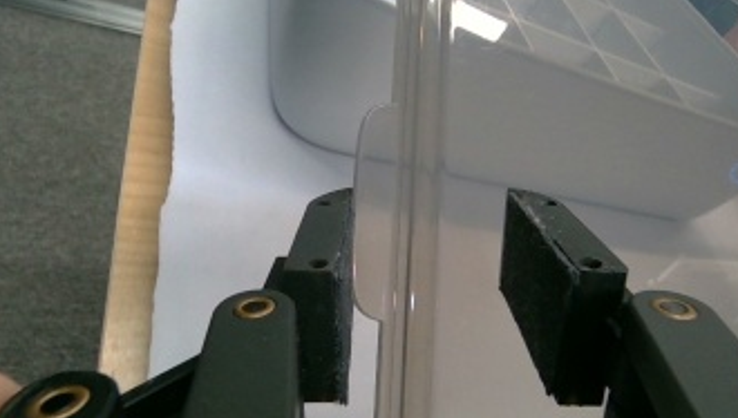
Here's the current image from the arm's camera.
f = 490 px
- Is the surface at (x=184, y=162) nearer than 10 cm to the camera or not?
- No.
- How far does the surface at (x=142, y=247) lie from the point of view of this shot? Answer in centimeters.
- Approximately 18.2 cm.
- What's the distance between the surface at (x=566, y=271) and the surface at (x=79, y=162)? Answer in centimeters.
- Approximately 104.5 cm.
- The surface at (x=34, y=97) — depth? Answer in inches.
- Approximately 39.1 in.
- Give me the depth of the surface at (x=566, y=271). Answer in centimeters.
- Approximately 7.6 cm.
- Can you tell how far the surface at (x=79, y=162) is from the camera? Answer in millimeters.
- Approximately 939 mm.
